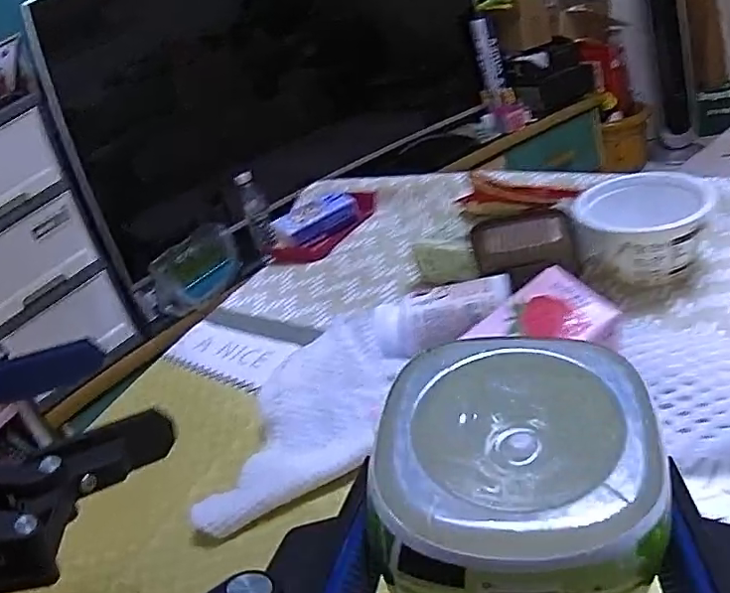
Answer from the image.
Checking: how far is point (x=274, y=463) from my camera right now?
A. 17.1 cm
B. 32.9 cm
B. 32.9 cm
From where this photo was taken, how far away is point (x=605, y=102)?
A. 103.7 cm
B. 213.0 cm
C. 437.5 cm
B. 213.0 cm
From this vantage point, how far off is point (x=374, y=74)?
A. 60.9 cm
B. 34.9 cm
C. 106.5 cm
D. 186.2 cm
D. 186.2 cm
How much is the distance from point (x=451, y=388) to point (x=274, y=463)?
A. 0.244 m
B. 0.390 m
A. 0.244 m
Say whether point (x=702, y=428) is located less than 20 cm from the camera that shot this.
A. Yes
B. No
B. No
